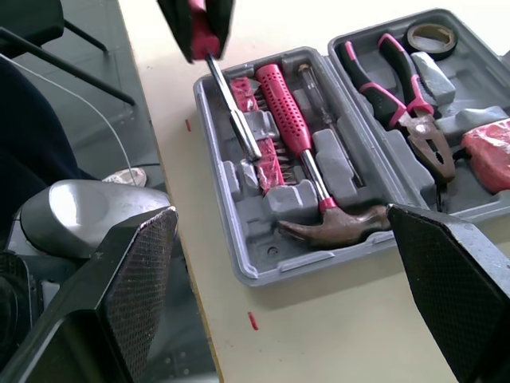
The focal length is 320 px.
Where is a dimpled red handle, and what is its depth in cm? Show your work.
Pixel: (292, 128)
Endpoints: (272, 114), (296, 103)
Span in the image = sqrt((296 - 272)^2 + (114 - 103)^2) = 26 px
True span: about 2.2 cm
Depth = focal length * true span / span in the image = 320 * 2.2 / 26 = 27.1 cm
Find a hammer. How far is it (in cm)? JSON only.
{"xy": [340, 229], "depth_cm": 20.3}
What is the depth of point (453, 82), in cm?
26.5
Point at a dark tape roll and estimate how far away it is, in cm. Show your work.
Pixel: (420, 33)
Endpoints: (407, 31), (454, 48)
Span in the image = sqrt((454 - 407)^2 + (48 - 31)^2) = 50 px
True span: about 4.4 cm
Depth = focal length * true span / span in the image = 320 * 4.4 / 50 = 28.2 cm
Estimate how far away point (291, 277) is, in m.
0.192
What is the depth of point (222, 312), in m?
0.208
